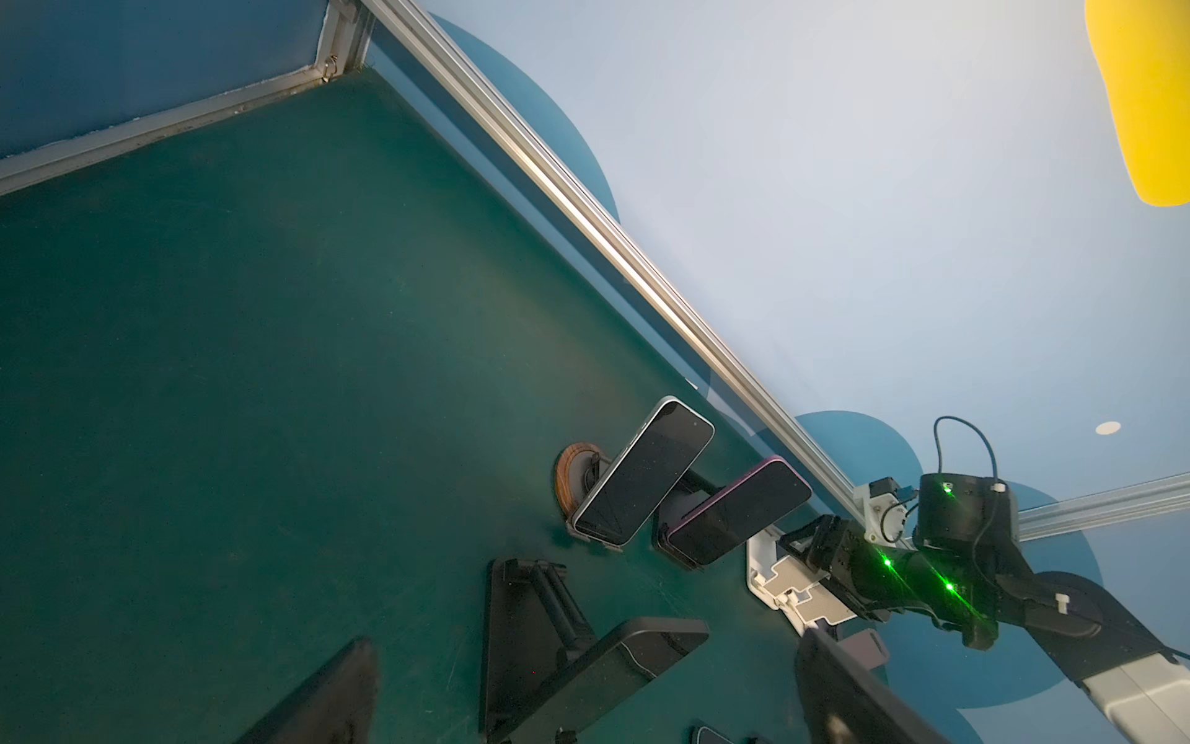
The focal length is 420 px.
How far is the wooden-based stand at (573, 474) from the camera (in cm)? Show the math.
True span ~ 6.7 cm
Edges: (556, 498), (595, 445)
Span in the image = sqrt((595 - 556)**2 + (498 - 445)**2) = 66 px
Depth = focal length * true span / span in the image = 420 * 6.7 / 66 = 42.6 cm
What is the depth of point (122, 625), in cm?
19.3
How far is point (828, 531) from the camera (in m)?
0.452
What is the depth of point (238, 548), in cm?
23.1
